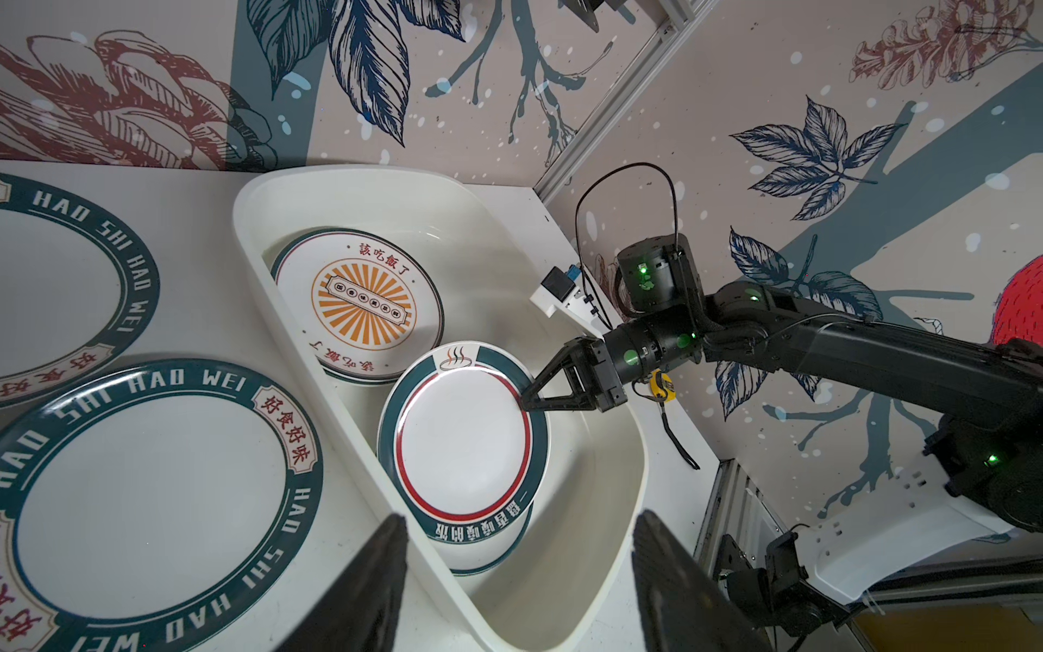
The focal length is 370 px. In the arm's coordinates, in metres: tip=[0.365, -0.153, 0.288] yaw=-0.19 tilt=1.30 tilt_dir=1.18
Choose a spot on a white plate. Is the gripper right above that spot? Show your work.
White plate: pixel (462, 446)
Going straight down, the gripper lands at: (293, 634)
Gap right in the image ≈ 0.098 m
Gap up in the image ≈ 0.144 m
Image right, in the arm's axes = (cos(yaw), sin(yaw)) = (cos(-0.19), sin(-0.19)) = (0.982, -0.189)
Image up, in the arm's axes = (-sin(yaw), cos(yaw)) = (0.189, 0.982)
Move = gap right × image right + gap up × image up = 0.098 × (0.982, -0.189) + 0.144 × (0.189, 0.982) = (0.123, 0.123) m
Goal = tip + move = (0.365, -0.153) + (0.123, 0.123) = (0.488, -0.030) m
Length of the move = √(0.123² + 0.123²) = 0.174 m
Lined up (within 0.02 m)? 0.174 ≥ 0.02, so no
